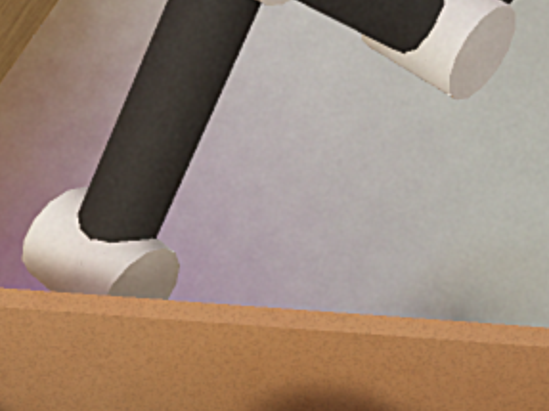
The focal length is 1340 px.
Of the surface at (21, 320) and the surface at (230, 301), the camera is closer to the surface at (21, 320).
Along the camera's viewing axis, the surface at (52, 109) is 102cm out.
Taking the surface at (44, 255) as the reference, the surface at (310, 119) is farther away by 33cm.
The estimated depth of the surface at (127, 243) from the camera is 68cm.
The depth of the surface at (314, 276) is 92cm.
